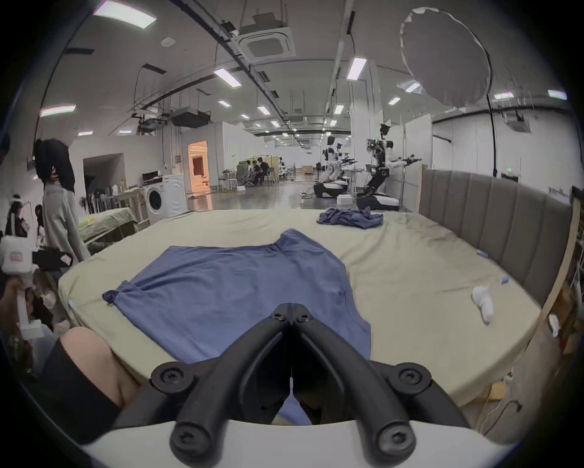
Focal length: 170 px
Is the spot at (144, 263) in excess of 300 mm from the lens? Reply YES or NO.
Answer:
YES
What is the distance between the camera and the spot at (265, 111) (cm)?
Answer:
664.2 cm.
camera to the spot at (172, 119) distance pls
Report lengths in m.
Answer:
Around 4.867 m.
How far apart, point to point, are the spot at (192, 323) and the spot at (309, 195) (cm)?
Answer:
Looks like 444.3 cm.
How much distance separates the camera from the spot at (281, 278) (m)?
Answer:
Depth: 0.447 m.
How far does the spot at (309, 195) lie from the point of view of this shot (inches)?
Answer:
Looks like 177.5 in.
